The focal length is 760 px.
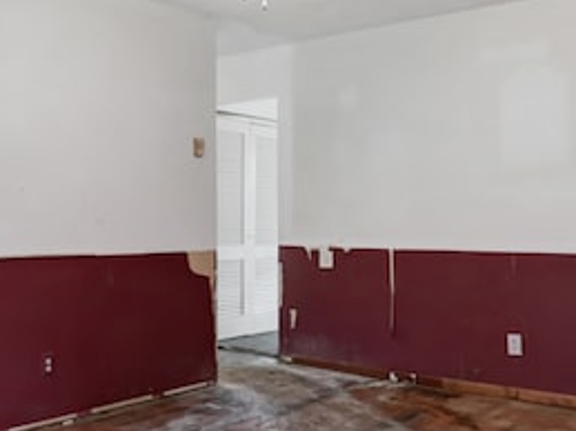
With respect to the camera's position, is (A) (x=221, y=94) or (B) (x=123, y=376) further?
(A) (x=221, y=94)

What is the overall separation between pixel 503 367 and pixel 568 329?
50 cm

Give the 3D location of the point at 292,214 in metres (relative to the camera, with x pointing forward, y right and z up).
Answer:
(6.11, 0.03, 0.01)

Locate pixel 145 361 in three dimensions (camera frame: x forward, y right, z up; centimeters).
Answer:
(476, -90, -91)

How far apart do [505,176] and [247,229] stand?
2763 mm

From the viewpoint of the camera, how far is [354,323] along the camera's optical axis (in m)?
5.73

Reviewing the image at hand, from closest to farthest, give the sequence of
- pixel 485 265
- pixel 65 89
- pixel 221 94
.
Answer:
pixel 65 89
pixel 485 265
pixel 221 94

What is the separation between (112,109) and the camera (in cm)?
460

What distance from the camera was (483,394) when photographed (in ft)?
16.7

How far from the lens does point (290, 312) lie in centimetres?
609

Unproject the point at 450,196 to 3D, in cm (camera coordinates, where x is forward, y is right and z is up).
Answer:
(527, 110, 13)

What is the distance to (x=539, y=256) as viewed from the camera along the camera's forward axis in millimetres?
4910

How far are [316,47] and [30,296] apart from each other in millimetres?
3013

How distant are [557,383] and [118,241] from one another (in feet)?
9.36

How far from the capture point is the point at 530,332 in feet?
16.2

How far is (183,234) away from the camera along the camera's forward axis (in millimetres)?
5063

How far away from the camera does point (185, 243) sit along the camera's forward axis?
5.07 m

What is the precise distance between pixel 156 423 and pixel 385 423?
4.24ft

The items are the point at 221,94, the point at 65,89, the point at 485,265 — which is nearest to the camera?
the point at 65,89

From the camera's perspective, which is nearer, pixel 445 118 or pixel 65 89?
pixel 65 89

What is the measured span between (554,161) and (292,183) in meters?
2.06

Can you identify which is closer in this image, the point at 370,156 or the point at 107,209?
the point at 107,209

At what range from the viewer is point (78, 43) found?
4400 mm
